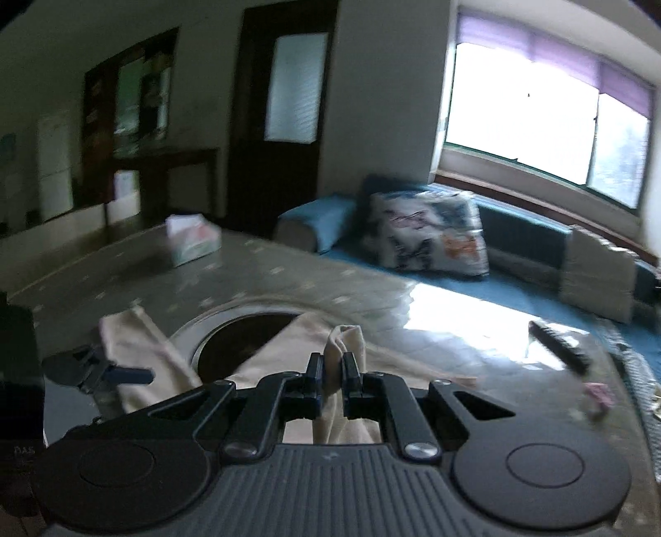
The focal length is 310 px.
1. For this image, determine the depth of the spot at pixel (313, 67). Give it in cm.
about 204.6 centimeters
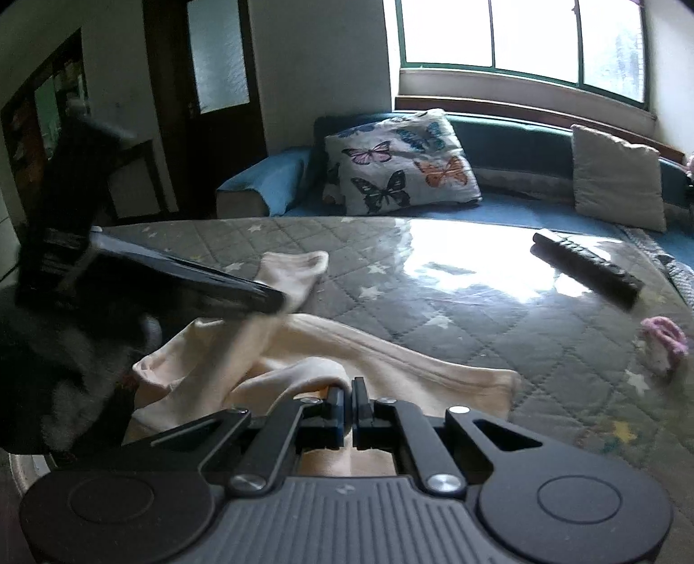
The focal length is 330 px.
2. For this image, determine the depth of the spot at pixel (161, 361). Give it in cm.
about 23.3 centimeters
